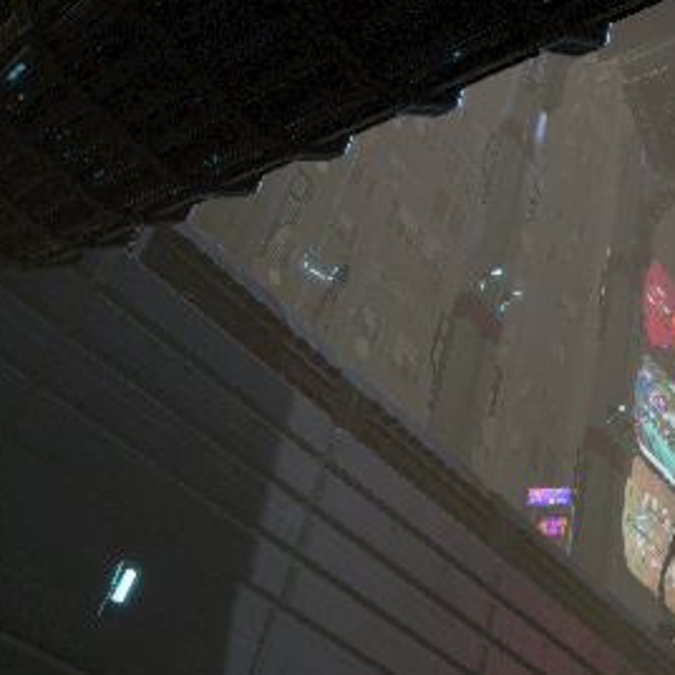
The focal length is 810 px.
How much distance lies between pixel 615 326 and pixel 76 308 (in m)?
29.0

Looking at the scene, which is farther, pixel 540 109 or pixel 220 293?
pixel 540 109

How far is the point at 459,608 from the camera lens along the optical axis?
18487 mm

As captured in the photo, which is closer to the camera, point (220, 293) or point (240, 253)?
point (220, 293)

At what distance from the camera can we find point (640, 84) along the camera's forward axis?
3684 centimetres

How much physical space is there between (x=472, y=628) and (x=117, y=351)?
1078 cm

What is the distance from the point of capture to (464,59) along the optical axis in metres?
6.62

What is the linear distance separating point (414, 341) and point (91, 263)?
85.6 ft

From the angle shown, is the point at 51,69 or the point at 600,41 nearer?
the point at 600,41

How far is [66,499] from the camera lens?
12089 mm

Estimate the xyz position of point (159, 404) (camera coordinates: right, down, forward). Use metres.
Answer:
(-3.04, 1.09, 13.44)

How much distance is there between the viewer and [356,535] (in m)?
16.5

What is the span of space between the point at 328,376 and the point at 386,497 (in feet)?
8.91

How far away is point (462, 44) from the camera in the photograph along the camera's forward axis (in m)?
6.18

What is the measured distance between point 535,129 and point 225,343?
2417 cm

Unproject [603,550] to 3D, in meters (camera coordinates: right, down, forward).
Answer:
(9.67, 7.78, 32.86)

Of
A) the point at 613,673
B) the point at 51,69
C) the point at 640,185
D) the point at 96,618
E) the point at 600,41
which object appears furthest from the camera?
the point at 640,185

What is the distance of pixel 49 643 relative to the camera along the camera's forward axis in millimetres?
11607

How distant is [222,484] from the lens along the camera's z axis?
14.1 metres

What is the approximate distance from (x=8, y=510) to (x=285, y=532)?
535cm

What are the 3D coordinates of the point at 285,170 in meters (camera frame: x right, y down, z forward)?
(-1.56, -4.89, 22.93)

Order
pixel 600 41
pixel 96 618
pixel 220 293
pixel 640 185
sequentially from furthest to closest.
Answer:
1. pixel 640 185
2. pixel 220 293
3. pixel 96 618
4. pixel 600 41

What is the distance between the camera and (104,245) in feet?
34.2
